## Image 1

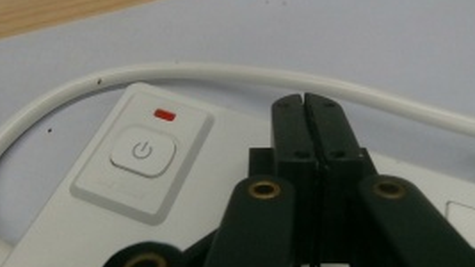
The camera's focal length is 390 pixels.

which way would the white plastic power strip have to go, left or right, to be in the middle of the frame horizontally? right
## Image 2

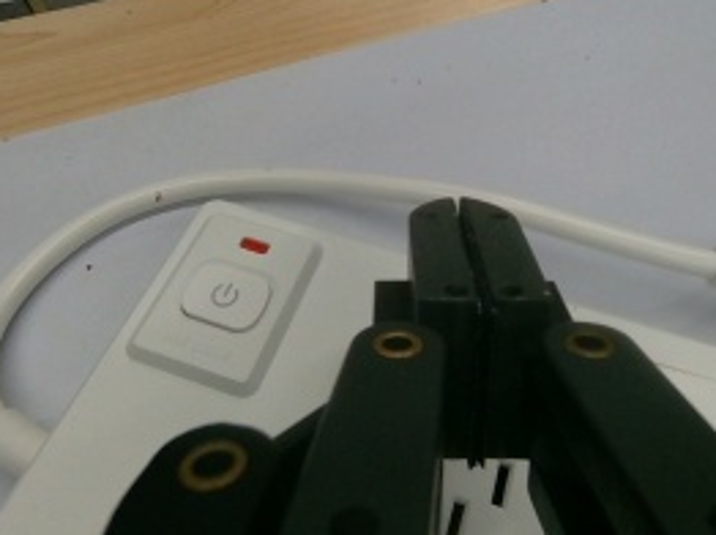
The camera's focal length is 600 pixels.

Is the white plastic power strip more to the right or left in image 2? left
